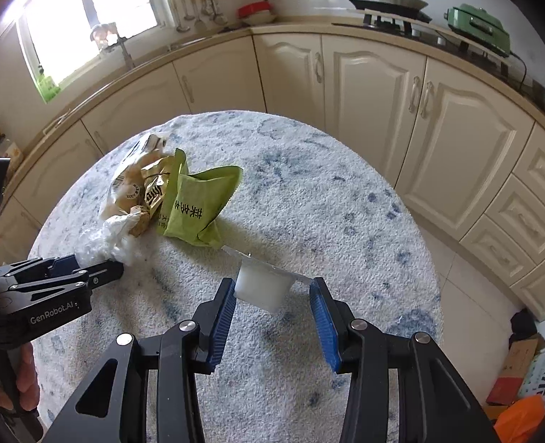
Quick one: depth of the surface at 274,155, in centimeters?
Around 21.1 cm.
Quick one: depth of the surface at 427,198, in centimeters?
Around 75.6 cm.
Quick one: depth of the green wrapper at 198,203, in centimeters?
Around 14.1 cm.
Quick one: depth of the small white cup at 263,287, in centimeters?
Around 10.4 cm.
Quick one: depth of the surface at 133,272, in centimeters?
Around 15.5 cm.
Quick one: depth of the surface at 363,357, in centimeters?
Around 5.6 cm.
